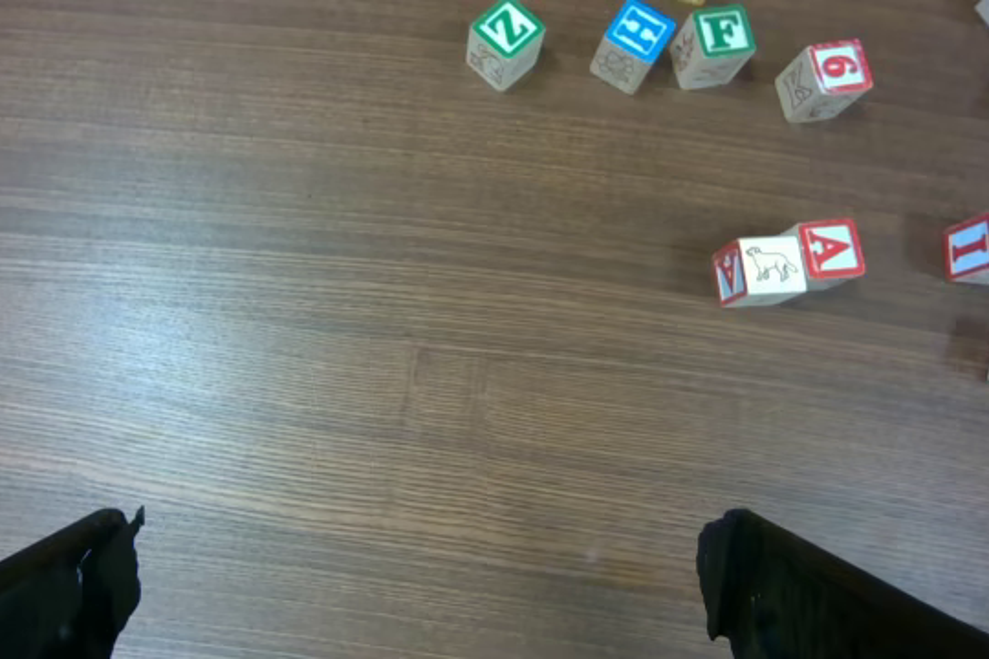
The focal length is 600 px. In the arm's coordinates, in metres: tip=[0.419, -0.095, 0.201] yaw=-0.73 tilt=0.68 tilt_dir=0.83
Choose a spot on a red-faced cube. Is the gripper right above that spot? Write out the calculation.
Red-faced cube: at (980, 238)
Spot straight below the gripper: (426, 489)
Gap right in the picture: about 0.281 m
Gap up in the picture: about 0.125 m
Picture right, in the arm's axes = (cos(yaw), sin(yaw)) = (cos(-0.73), sin(-0.73)) = (0.745, -0.667)
Picture up, in the arm's axes = (-sin(yaw), cos(yaw)) = (0.667, 0.745)
Move = gap right * picture right + gap up * picture up = 0.281 * (0.745, -0.667) + 0.125 * (0.667, 0.745) = (0.293, -0.094) m
New position = tip + move = (0.419, -0.095) + (0.293, -0.094) = (0.712, -0.189) m
Length of the move = sqrt(0.293^2 + (-0.094)^2) = 0.308 m
Lined up (within 0.02 m)? 0.308 >= 0.02, so no
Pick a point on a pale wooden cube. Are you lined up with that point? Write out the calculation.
Pale wooden cube: at (760, 277)
Spot straight below the gripper: (426, 489)
Gap right in the picture: about 0.162 m
Gap up in the picture: about 0.102 m
Picture right, in the arm's axes = (cos(yaw), sin(yaw)) = (cos(-0.73), sin(-0.73)) = (0.745, -0.667)
Picture up, in the arm's axes = (-sin(yaw), cos(yaw)) = (0.667, 0.745)
Move = gap right * picture right + gap up * picture up = 0.162 * (0.745, -0.667) + 0.102 * (0.667, 0.745) = (0.189, -0.032) m
New position = tip + move = (0.419, -0.095) + (0.189, -0.032) = (0.608, -0.127) m
Length of the move = sqrt(0.189^2 + (-0.032)^2) = 0.192 m
Lined up (within 0.02 m)? 0.192 >= 0.02, so no
